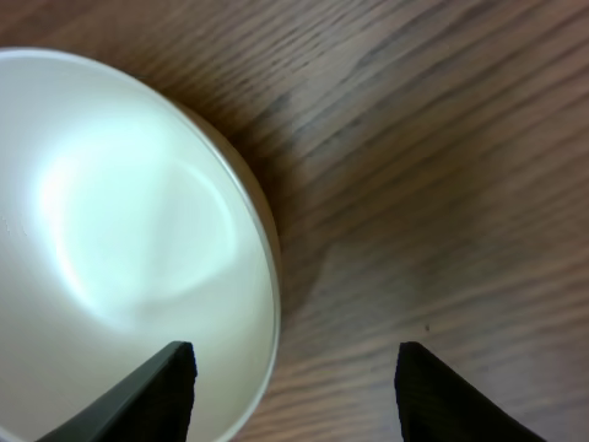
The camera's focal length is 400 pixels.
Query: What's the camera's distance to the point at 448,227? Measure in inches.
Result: 7.2 inches
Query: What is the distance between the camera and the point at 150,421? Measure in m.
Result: 0.071 meters
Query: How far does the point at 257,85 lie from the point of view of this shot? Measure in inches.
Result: 7.1 inches
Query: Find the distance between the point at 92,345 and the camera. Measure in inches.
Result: 8.1 inches
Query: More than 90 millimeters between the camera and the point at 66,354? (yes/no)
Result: yes
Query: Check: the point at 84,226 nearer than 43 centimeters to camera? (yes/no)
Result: yes
